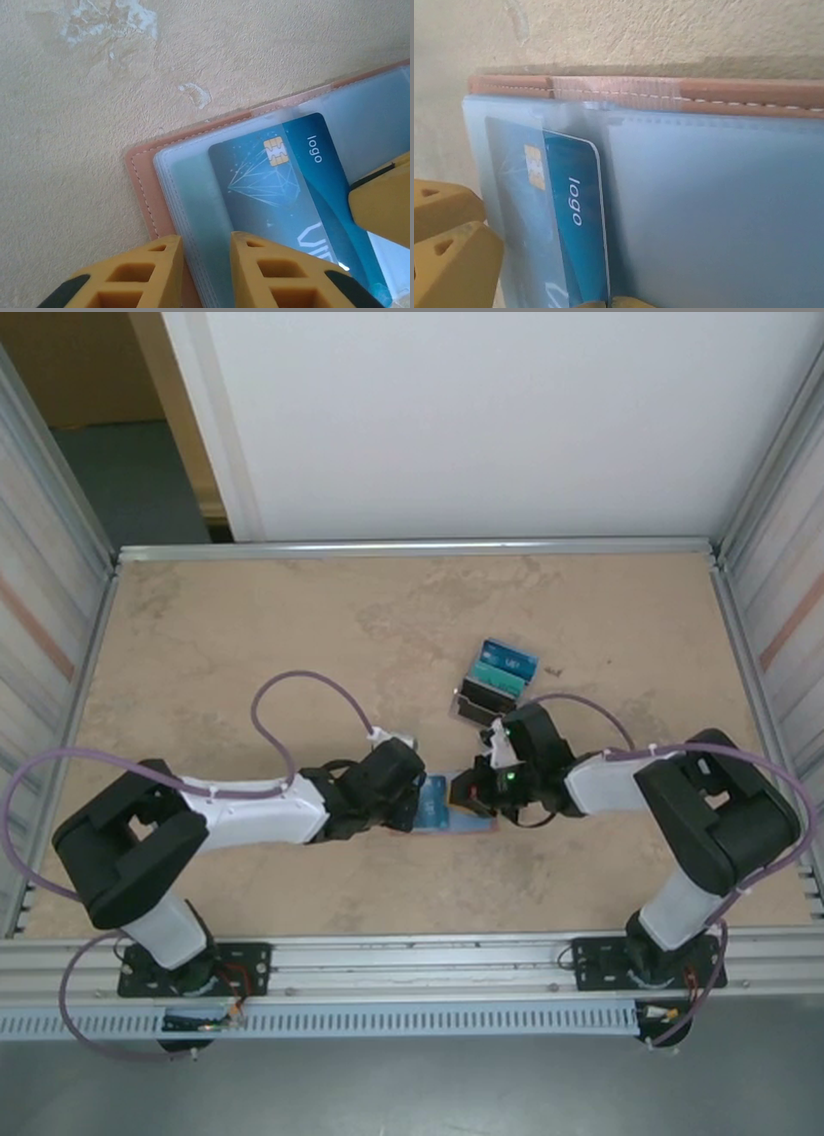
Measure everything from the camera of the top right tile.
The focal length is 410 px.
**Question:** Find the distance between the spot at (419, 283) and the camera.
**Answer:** 10.5cm

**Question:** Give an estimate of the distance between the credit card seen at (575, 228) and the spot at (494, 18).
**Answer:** 7.2cm

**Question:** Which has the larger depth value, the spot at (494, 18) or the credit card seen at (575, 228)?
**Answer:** The spot at (494, 18)

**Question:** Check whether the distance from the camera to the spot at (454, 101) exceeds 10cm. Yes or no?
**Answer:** Yes

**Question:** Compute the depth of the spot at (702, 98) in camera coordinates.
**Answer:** 7.0cm

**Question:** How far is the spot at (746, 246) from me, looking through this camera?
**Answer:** 6.3cm

